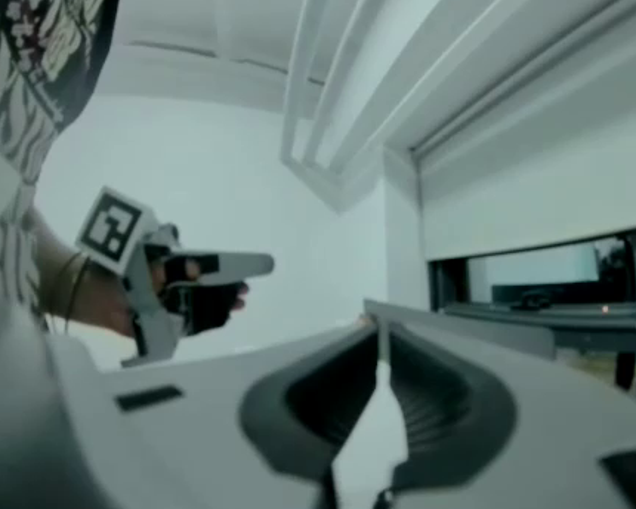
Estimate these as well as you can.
Is the spot at (478, 283) at less than 26 inches from the camera? Return a boolean.
False
Say the depth of the spot at (371, 130). In inches, please.
46.9 inches.
Say the depth of the spot at (330, 277). In inches, please.
68.0 inches.
Camera-to-spot at (573, 318) range? In inches, please.
14.6 inches.
whats closer to the camera the spot at (490, 135) or the spot at (306, 95)
The spot at (490, 135).
Determine whether the spot at (300, 160) is positioned at a distance of less than 90 inches from the camera. Return a boolean.
True
What's the spatial distance between the spot at (490, 135) and the spot at (330, 277)? In inches, please.
55.3 inches.
